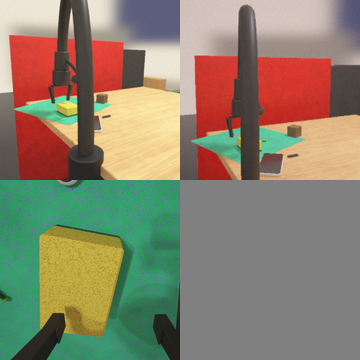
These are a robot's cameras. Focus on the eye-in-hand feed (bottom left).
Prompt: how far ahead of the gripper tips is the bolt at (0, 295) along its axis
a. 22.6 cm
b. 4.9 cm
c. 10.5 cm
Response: b

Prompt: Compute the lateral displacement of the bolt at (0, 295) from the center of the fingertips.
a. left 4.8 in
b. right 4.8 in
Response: a

